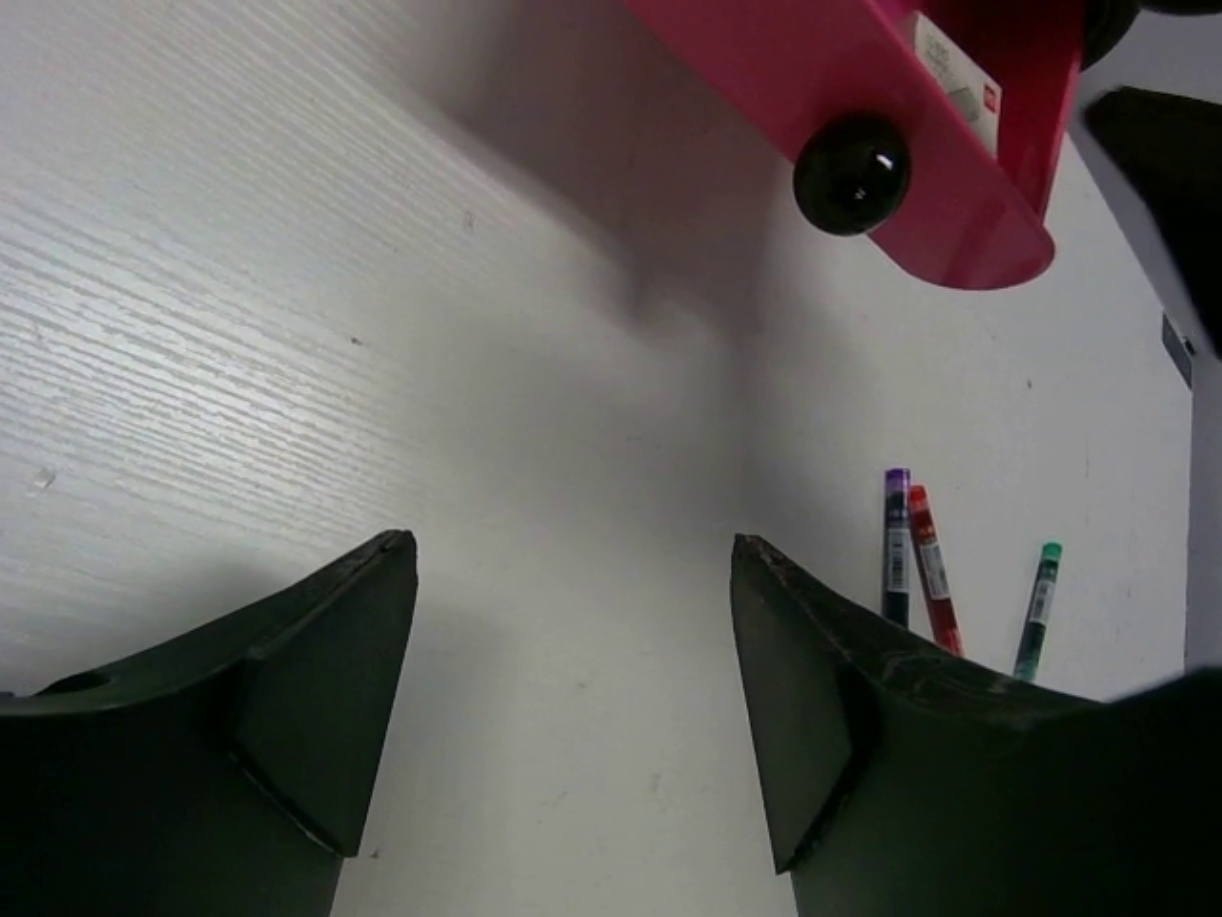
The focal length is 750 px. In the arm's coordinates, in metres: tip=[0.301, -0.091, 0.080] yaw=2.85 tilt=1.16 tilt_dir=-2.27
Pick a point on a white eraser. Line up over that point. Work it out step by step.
White eraser: at (969, 86)
Spot straight below the gripper: (405, 550)
Gap right in the picture: about 0.145 m
Gap up in the picture: about 0.150 m
Picture right, in the arm's axes = (cos(yaw), sin(yaw)) = (cos(2.85), sin(2.85)) = (-0.958, 0.287)
Picture up, in the arm's axes = (-sin(yaw), cos(yaw)) = (-0.287, -0.958)
Move = gap right * picture right + gap up * picture up = 0.145 * (-0.958, 0.287) + 0.150 * (-0.287, -0.958) = (-0.182, -0.102) m
New position = tip + move = (0.301, -0.091) + (-0.182, -0.102) = (0.119, -0.193) m
Distance to move = sqrt((-0.182)^2 + (-0.102)^2) = 0.209 m
Lined up to begin with (within 0.02 m)? 0.209 >= 0.02, so no
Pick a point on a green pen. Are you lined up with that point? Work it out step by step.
Green pen: at (1051, 558)
Spot straight below the gripper: (405, 550)
Gap right in the picture: about 0.438 m
Gap up in the picture: about -0.004 m
Picture right, in the arm's axes = (cos(yaw), sin(yaw)) = (cos(2.85), sin(2.85)) = (-0.958, 0.287)
Picture up, in the arm's axes = (-sin(yaw), cos(yaw)) = (-0.287, -0.958)
Move = gap right * picture right + gap up * picture up = 0.438 * (-0.958, 0.287) + (-0.004) * (-0.287, -0.958) = (-0.418, 0.130) m
New position = tip + move = (0.301, -0.091) + (-0.418, 0.130) = (-0.117, 0.039) m
Distance to move = sqrt((-0.418)^2 + 0.130^2) = 0.438 m
Lined up (within 0.02 m)? 0.438 >= 0.02, so no
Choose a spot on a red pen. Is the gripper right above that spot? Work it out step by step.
Red pen: at (930, 568)
Spot straight below the gripper: (405, 550)
Gap right in the picture: about 0.278 m
Gap up in the picture: about -0.007 m
Picture right, in the arm's axes = (cos(yaw), sin(yaw)) = (cos(2.85), sin(2.85)) = (-0.958, 0.287)
Picture up, in the arm's axes = (-sin(yaw), cos(yaw)) = (-0.287, -0.958)
Move = gap right * picture right + gap up * picture up = 0.278 * (-0.958, 0.287) + (-0.007) * (-0.287, -0.958) = (-0.264, 0.086) m
New position = tip + move = (0.301, -0.091) + (-0.264, 0.086) = (0.037, -0.005) m
Distance to move = sqrt((-0.264)^2 + 0.086^2) = 0.278 m
Lined up (within 0.02 m)? 0.278 >= 0.02, so no
